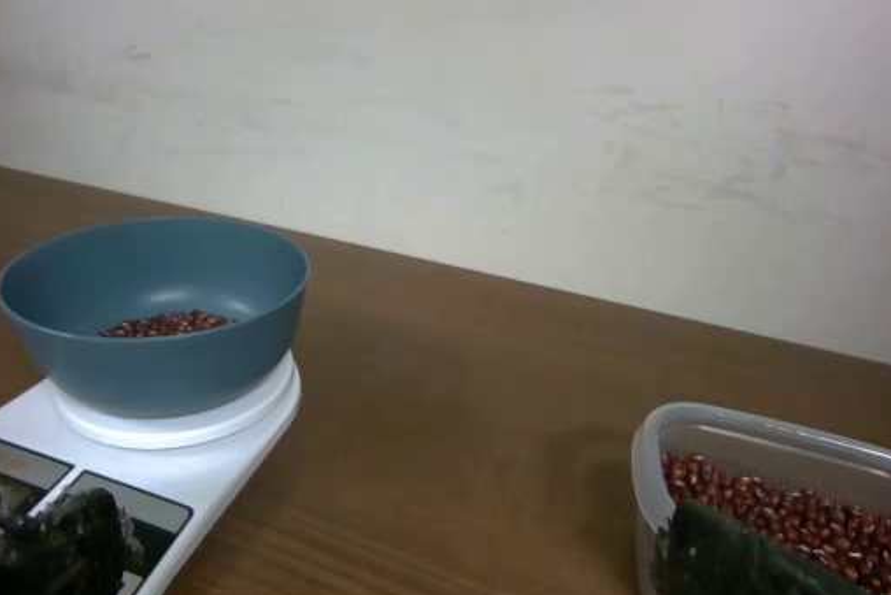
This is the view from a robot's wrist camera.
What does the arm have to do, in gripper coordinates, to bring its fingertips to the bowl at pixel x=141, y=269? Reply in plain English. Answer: It's 0.182 meters to the left, 0.065 meters down and 0.301 meters forward.
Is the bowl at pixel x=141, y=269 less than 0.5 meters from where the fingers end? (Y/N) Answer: Y
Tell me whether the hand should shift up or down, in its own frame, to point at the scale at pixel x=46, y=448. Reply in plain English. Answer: It's down in the gripper's frame.
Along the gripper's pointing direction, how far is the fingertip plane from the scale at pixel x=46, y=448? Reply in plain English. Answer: About 0.176 meters, forward only.
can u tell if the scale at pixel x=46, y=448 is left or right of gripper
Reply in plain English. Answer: I'd say left.
